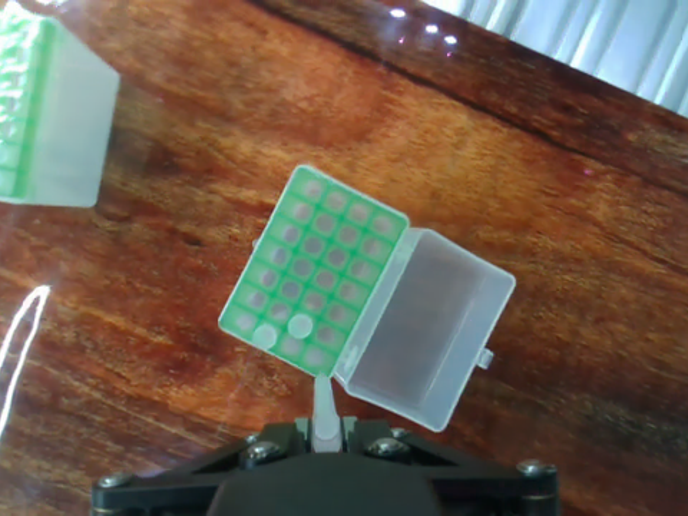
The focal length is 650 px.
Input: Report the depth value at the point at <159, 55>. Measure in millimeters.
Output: 564 millimeters
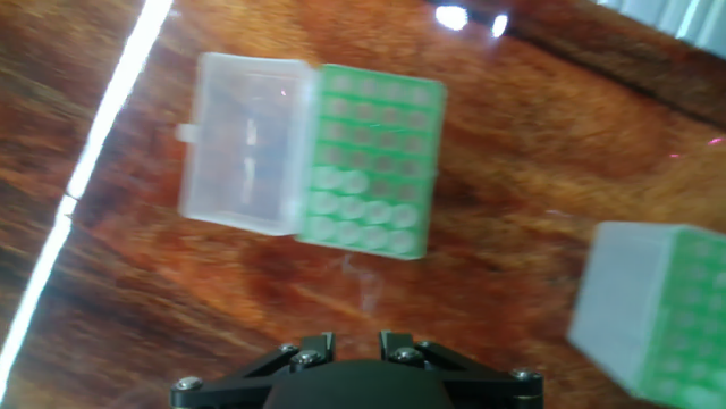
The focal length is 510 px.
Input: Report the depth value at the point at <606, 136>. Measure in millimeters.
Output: 486 millimeters
